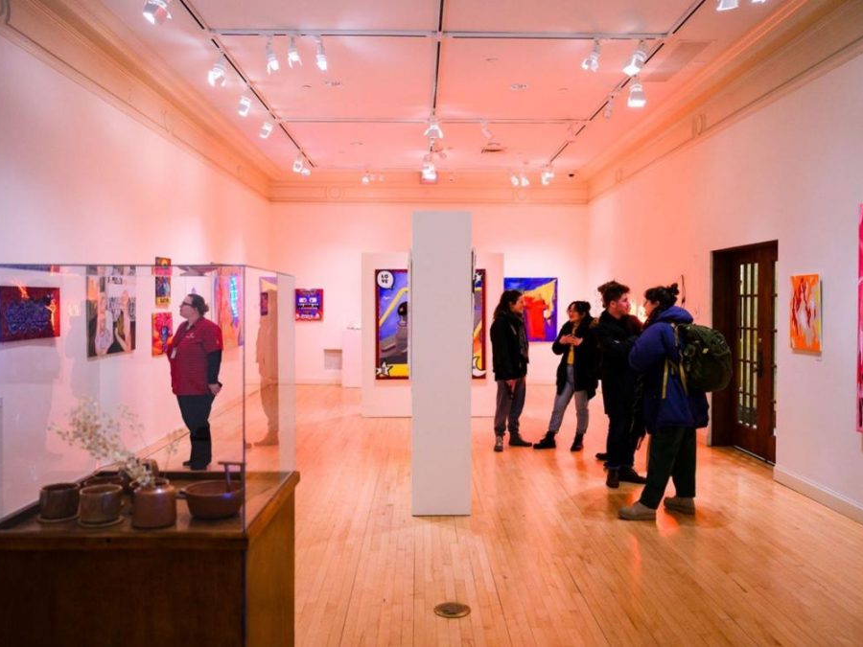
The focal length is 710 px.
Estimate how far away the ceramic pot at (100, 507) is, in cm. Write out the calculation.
Edges: (78, 504), (122, 504)
Actual size ≈ 14.4 cm
Size in pixels = 122 − 78 = 44 px
Distance from the camera = focal length × actual size ÷ size in pixels = 710 × 14.4 ÷ 44 = 232.4 cm
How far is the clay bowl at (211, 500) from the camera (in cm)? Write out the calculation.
Edges: (179, 494), (243, 490)
Actual size ≈ 20.9 cm
Size in pixels = √((243 − 179)² + (494 − 490)²) = 64 px
Distance from the camera = focal length × actual size ÷ size in pixels = 710 × 20.9 ÷ 64 = 231.9 cm
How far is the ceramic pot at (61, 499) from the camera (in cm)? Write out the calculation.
Edges: (38, 501), (78, 501)
Actual size ≈ 13.6 cm
Size in pixels = 78 − 38 = 40 px
Distance from the camera = focal length × actual size ÷ size in pixels = 710 × 13.6 ÷ 40 = 241.4 cm
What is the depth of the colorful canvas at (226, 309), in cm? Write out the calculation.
Edges: (226, 267), (226, 351)
Actual size ≈ 27.9 cm
Size in pixels = 351 − 267 = 84 px
Distance from the camera = focal length × actual size ÷ size in pixels = 710 × 27.9 ÷ 84 = 235.8 cm
